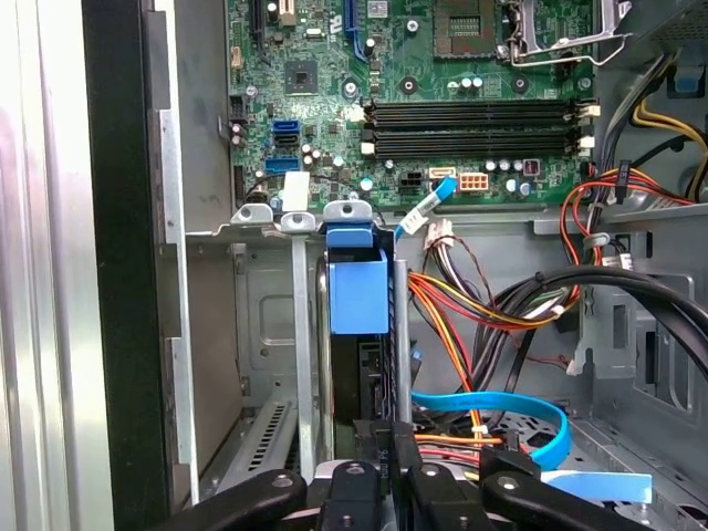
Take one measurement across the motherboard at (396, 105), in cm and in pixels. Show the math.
Physical size ~ 23.6 cm
Edge pixels: (229, 105), (585, 105)
Size in the image = 585 - 229 = 356 px
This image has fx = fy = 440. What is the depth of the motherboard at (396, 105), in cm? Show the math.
Distance = focal length * physical size / size in the image = 440 * 23.6 / 356 = 29.2 cm
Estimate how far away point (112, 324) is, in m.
0.144
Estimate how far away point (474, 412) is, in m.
0.246
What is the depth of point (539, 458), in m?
0.128
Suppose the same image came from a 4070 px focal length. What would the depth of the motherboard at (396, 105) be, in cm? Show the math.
Distance = focal length * physical size / size in the image = 4070 * 23.6 / 356 = 269.8 cm
